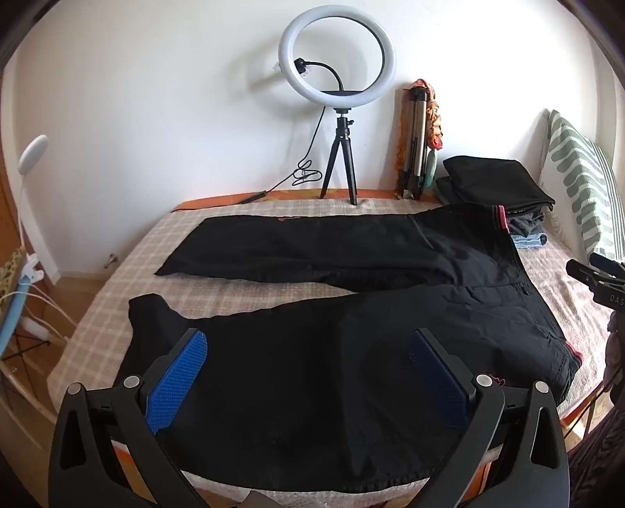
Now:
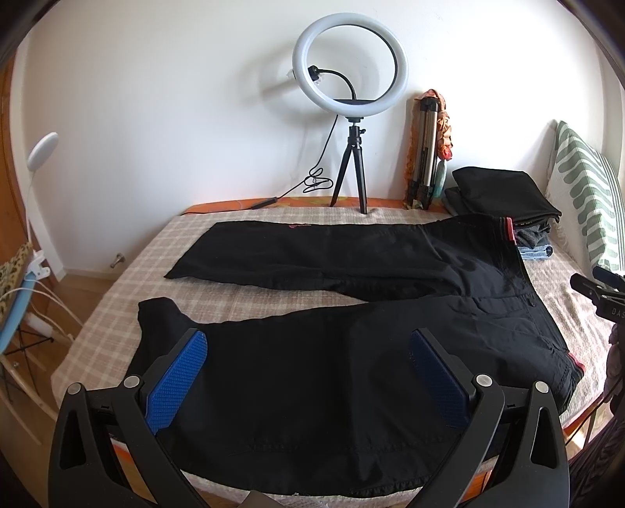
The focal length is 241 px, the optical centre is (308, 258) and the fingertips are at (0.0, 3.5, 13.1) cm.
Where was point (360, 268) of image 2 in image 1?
[349, 259]
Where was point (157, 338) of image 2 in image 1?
[148, 335]
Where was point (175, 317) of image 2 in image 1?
[165, 313]
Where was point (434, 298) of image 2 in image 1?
[426, 287]
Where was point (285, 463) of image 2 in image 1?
[274, 458]
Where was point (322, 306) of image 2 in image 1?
[311, 297]
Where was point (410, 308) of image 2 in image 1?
[402, 299]
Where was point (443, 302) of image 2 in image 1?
[435, 292]
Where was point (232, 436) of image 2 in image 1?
[224, 432]
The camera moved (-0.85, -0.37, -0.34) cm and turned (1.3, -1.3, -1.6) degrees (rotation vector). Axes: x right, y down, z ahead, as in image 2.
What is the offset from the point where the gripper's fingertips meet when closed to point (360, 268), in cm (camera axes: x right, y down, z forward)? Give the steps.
Match in image 1: (349, 259)
Lens distortion: small
With the camera's turn undone = (349, 259) rotated by (-1.3, 1.3, 1.6) degrees = (355, 266)
Shift in x = 355 − 360 = -5 px, too small to triangulate
Estimated depth ≈ 33.4 cm
Right of the camera = (x − centre x) × depth / focal length = (360 − 308) × 33.4 / 241 = 7.2 cm
Down from the camera = (y − centre y) × depth / focal length = (268 − 258) × 33.4 / 241 = 1.4 cm
From the fingertips = (right, down, depth) − fingertips = (7.2, 1.4, 33.4) − (0.0, 3.5, 13.1) = (7.2, -2.1, 20.3) cm
Between the fingers? no
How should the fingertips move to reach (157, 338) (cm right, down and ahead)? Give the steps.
Match in image 1: (148, 335)
Lens distortion: too large to triangulate
Estimated depth ≈ 23.7 cm
Right of the camera ≈ -18.3 cm
Down from the camera ≈ 9.6 cm
From the fingertips = (right, down, depth) − fingertips = (-18.3, 9.6, 23.7) − (0.0, 3.5, 13.1) = (-18.3, 6.1, 10.6) cm
Between the fingers? no
